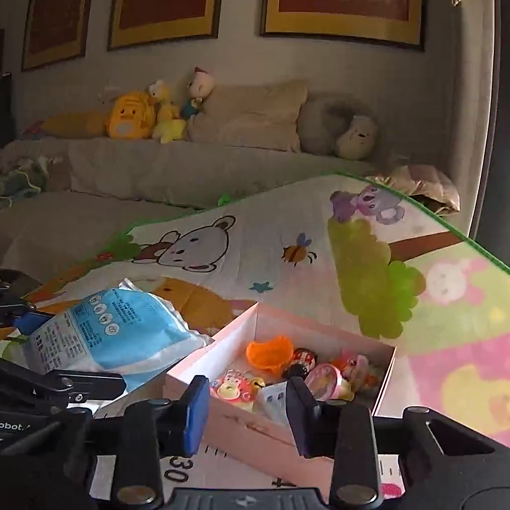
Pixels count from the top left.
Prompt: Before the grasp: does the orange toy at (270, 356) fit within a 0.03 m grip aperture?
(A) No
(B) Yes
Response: (A)

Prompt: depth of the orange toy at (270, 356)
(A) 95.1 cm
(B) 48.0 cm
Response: (B)

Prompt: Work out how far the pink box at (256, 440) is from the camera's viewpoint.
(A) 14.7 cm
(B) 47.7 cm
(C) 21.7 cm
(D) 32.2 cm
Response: (D)

